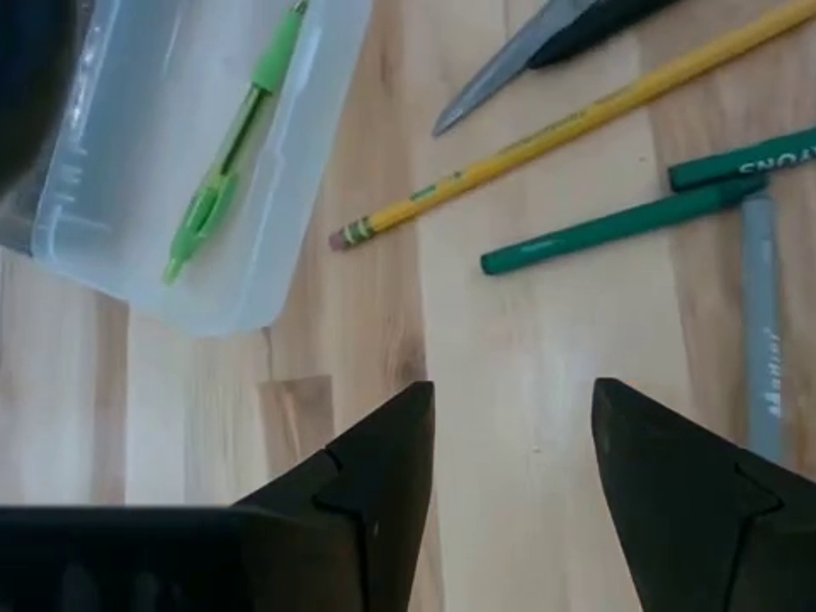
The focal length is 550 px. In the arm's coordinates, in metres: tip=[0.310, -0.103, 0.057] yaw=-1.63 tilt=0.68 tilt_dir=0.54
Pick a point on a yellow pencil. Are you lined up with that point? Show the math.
Yellow pencil: pixel (752, 34)
Where the gripper would land if it went straight down: (594, 412)
Gap right in the image ≈ 0.055 m
Gap up in the image ≈ 0.108 m
Image right, in the arm's axes = (cos(yaw), sin(yaw)) = (cos(-1.63), sin(-1.63)) = (-0.059, -0.998)
Image up, in the arm's axes = (-sin(yaw), cos(yaw)) = (0.998, -0.059)
Move = gap right × image right + gap up × image up = 0.055 × (-0.059, -0.998) + 0.108 × (0.998, -0.059) = (0.105, -0.061) m
Target = tip + move = (0.310, -0.103) + (0.105, -0.061) = (0.415, -0.164) m
Distance to move = √(0.105² + (-0.061)²) = 0.121 m
Lined up (within 0.02 m)? 0.121 ≥ 0.02, so no
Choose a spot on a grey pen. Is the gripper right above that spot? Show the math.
Grey pen: pixel (759, 206)
Where the gripper would land if it went straight down: (594, 412)
Gap right in the image ≈ 0.052 m
Gap up in the image ≈ 0.057 m
Image right, in the arm's axes = (cos(yaw), sin(yaw)) = (cos(-1.63), sin(-1.63)) = (-0.059, -0.998)
Image up, in the arm's axes = (-sin(yaw), cos(yaw)) = (0.998, -0.059)
Move = gap right × image right + gap up × image up = 0.052 × (-0.059, -0.998) + 0.057 × (0.998, -0.059) = (0.054, -0.055) m
Target = tip + move = (0.310, -0.103) + (0.054, -0.055) = (0.364, -0.158) m
Distance to move = √(0.054² + (-0.055)²) = 0.077 m
Lined up (within 0.02 m)? 0.077 ≥ 0.02, so no
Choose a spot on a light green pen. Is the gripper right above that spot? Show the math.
Light green pen: pixel (211, 203)
Where the gripper would land if it went straight down: (594, 412)
Gap right in the image ≈ -0.165 m
Gap up in the image ≈ 0.094 m
Image right, in the arm's axes = (cos(yaw), sin(yaw)) = (cos(-1.63), sin(-1.63)) = (-0.059, -0.998)
Image up, in the arm's axes = (-sin(yaw), cos(yaw)) = (0.998, -0.059)
Move = gap right × image right + gap up × image up = -0.165 × (-0.059, -0.998) + 0.094 × (0.998, -0.059) = (0.104, 0.159) m
Target = tip + move = (0.310, -0.103) + (0.104, 0.159) = (0.414, 0.056) m
Distance to move = √(0.104² + 0.159²) = 0.190 m
Lined up (within 0.02 m)? 0.190 ≥ 0.02, so no
